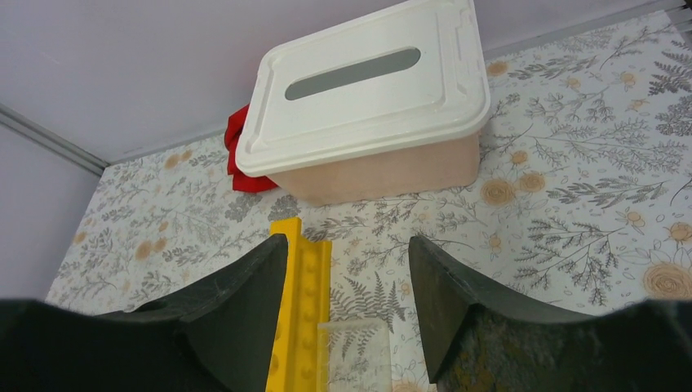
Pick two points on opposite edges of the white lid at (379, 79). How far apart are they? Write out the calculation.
Real span: about 28.5 cm
Opposite edges: (250, 104), (482, 60)
Span in the image = sqrt((482 - 250)^2 + (104 - 60)^2) = 236 px
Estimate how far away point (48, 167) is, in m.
0.785
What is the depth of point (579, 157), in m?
0.416
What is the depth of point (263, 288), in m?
0.109
